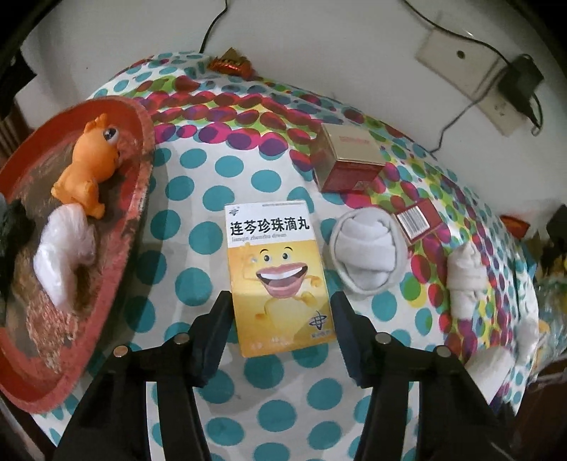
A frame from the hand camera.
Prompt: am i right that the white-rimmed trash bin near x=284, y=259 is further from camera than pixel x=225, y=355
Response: not in frame

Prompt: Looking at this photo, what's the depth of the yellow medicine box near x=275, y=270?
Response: approximately 115 mm

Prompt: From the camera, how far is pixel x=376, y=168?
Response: approximately 151 mm

